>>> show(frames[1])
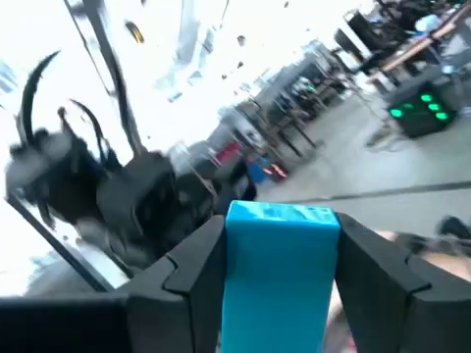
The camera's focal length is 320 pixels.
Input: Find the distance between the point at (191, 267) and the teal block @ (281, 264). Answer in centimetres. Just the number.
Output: 3.1
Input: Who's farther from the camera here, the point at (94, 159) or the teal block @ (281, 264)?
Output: point at (94, 159)
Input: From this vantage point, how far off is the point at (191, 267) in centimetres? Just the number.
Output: 6.9
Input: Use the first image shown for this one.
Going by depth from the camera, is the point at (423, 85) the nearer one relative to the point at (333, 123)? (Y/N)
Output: Y.
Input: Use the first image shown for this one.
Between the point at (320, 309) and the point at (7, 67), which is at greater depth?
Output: point at (7, 67)
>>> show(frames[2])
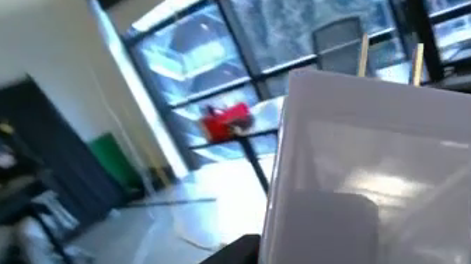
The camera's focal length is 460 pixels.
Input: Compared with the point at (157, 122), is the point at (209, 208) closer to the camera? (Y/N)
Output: Y.
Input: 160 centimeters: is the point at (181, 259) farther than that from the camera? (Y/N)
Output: Y.
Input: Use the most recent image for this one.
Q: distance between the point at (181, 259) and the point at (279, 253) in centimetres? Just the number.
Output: 341.4
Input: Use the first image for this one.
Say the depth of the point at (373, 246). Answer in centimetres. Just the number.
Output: 7.7
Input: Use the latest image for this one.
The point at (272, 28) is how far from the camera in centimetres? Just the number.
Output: 406.2
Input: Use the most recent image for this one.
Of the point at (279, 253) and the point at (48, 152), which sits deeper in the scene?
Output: point at (48, 152)
